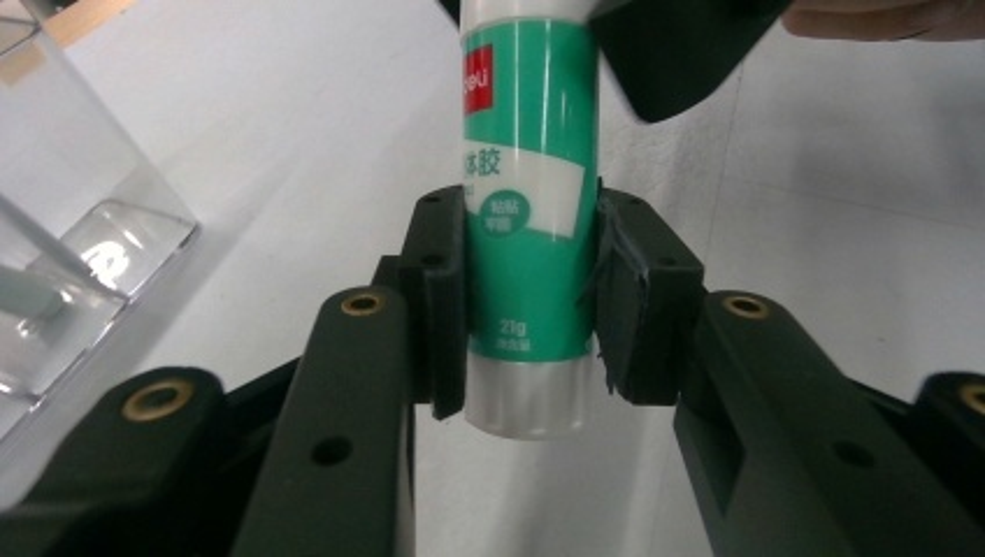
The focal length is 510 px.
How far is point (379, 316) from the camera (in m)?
0.071
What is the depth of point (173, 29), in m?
0.319
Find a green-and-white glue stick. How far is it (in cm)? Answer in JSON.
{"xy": [530, 54], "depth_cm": 8.2}
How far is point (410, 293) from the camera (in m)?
0.078
